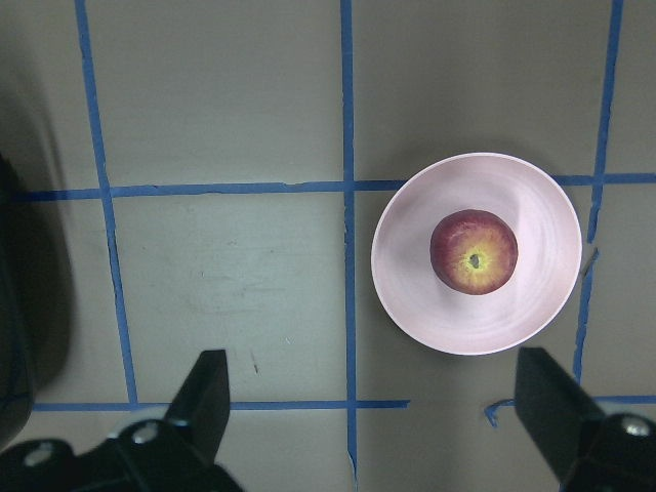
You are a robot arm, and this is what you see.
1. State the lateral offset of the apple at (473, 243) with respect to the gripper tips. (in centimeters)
9.8 right
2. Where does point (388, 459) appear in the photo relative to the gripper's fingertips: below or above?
below
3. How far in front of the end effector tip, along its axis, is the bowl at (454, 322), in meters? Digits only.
0.319
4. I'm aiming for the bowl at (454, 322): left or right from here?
right
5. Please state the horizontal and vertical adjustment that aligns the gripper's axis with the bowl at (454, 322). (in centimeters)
10.2 right, 10.8 down
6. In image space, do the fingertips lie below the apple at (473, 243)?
yes
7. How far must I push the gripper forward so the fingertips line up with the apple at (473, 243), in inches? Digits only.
9.9
